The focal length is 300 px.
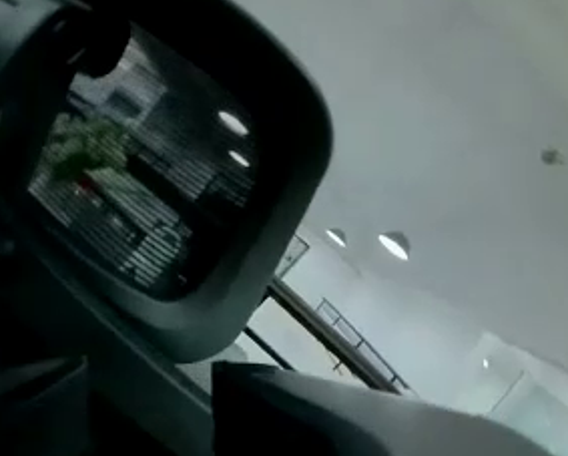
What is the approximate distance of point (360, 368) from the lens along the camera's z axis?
1.161m

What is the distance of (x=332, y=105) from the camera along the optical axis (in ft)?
13.475

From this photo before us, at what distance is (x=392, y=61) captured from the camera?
2.986 m

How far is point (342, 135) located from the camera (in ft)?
15.388
